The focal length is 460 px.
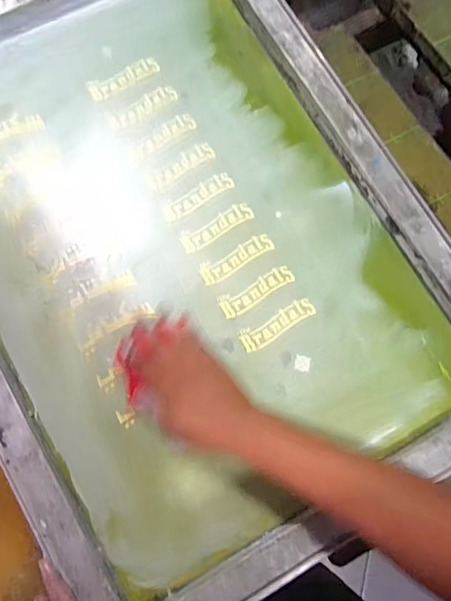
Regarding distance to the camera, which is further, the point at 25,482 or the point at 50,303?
the point at 50,303

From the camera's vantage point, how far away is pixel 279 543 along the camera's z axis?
1.349 ft

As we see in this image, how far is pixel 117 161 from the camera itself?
539mm

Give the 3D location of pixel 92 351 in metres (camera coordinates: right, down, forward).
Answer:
(-0.142, 0.057, 0.470)

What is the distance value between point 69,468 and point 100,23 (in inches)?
20.31

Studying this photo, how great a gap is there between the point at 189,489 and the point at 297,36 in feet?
1.735

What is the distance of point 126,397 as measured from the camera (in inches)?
18.13

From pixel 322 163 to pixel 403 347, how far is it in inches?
9.03

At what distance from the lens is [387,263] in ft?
1.787

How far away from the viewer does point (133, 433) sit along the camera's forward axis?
17.73 inches

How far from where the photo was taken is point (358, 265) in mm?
538

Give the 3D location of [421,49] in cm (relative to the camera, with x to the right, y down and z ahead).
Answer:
(27.3, -34.8, 72.9)

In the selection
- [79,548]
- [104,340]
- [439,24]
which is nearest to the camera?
[79,548]

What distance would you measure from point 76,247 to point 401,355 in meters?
0.372

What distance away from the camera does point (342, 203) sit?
55.6 cm

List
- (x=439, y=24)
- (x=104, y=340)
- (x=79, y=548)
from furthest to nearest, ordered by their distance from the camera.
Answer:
(x=439, y=24) > (x=104, y=340) > (x=79, y=548)

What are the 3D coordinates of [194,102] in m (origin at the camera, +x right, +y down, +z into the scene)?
(-0.041, -0.227, 0.574)

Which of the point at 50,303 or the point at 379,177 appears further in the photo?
the point at 379,177

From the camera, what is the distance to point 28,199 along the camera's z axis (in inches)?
20.15

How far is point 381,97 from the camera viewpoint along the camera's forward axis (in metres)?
0.665

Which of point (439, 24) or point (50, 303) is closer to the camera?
point (50, 303)

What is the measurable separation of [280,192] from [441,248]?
0.604 ft

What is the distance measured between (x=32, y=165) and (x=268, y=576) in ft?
1.622
